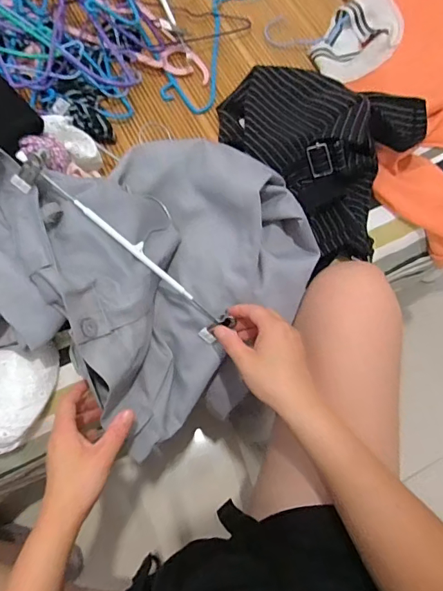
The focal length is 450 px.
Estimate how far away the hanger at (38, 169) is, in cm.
52.0
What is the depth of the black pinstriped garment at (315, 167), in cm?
57.4
